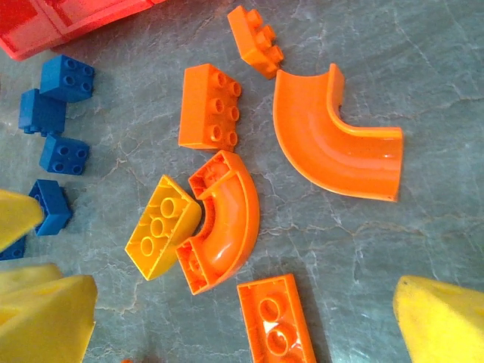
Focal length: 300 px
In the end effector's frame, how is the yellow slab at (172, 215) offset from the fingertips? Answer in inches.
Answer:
left: 1.9 / down: 1.2 / forward: 3.6
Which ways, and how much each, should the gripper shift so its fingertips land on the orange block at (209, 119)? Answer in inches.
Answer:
left: 0.8 / up: 1.1 / forward: 4.0
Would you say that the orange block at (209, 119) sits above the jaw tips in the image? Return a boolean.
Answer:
true
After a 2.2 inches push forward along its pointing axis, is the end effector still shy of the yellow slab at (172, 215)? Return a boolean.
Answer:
true
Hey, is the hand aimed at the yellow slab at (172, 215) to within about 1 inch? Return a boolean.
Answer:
false
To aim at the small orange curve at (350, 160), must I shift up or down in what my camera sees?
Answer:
up
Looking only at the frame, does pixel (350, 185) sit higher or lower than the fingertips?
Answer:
higher
